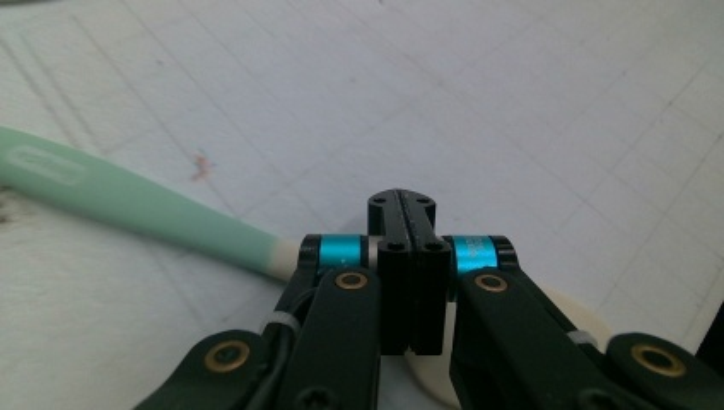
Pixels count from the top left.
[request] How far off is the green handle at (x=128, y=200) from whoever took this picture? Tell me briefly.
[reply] Close to 11.2 cm.
